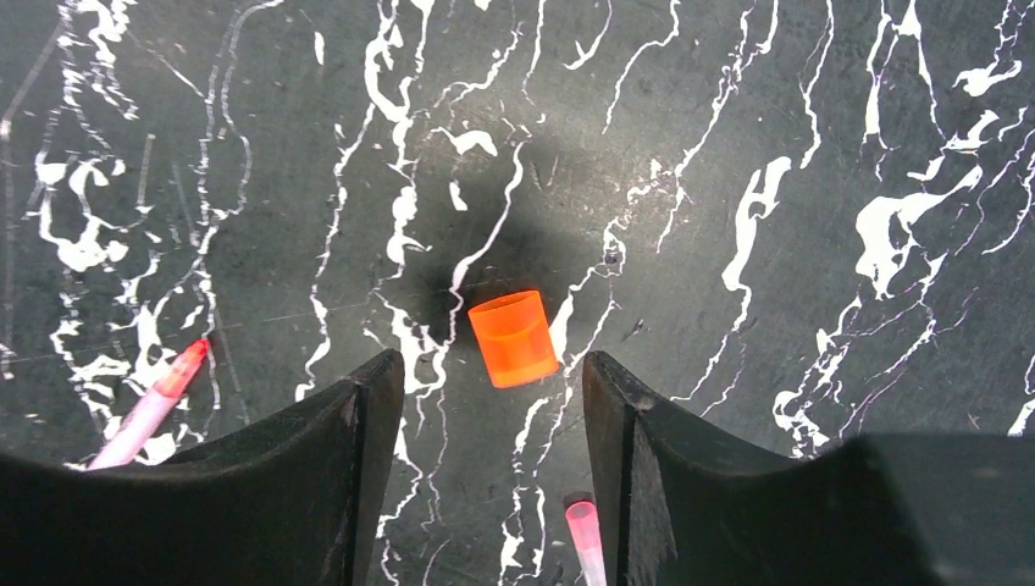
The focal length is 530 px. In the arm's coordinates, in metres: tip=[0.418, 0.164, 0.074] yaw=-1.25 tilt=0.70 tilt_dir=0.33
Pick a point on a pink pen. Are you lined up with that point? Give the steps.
Pink pen: pixel (160, 399)
Going straight down, the gripper lands at: (495, 326)
Offset right in the image ~ -0.128 m
Offset up in the image ~ -0.029 m
Image right, in the arm's axes = (cos(yaw), sin(yaw)) = (cos(-1.25), sin(-1.25)) = (0.315, -0.949)
Image up, in the arm's axes = (-sin(yaw), cos(yaw)) = (0.949, 0.315)
Move = offset right * image right + offset up * image up = -0.128 * (0.315, -0.949) + (-0.029) * (0.949, 0.315) = (-0.068, 0.112) m
New position = tip + move = (0.418, 0.164) + (-0.068, 0.112) = (0.350, 0.276) m
Length of the move = sqrt((-0.068)**2 + 0.112**2) = 0.131 m
Lined up (within 0.02 m)? 0.131 >= 0.02, so no
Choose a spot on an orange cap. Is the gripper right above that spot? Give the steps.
Orange cap: pixel (508, 318)
Going straight down, the gripper lands at: (495, 326)
Offset right in the image ~ 0.004 m
Offset up in the image ~ 0.003 m
Image right, in the arm's axes = (cos(yaw), sin(yaw)) = (cos(-1.25), sin(-1.25)) = (0.315, -0.949)
Image up, in the arm's axes = (-sin(yaw), cos(yaw)) = (0.949, 0.315)
Move = offset right * image right + offset up * image up = 0.004 * (0.315, -0.949) + 0.003 * (0.949, 0.315) = (0.004, -0.003) m
New position = tip + move = (0.418, 0.164) + (0.004, -0.003) = (0.422, 0.161) m
Length of the move = sqrt(0.004**2 + (-0.003)**2) = 0.005 m
Lined up (within 0.02 m)? 0.005 < 0.02, so yes
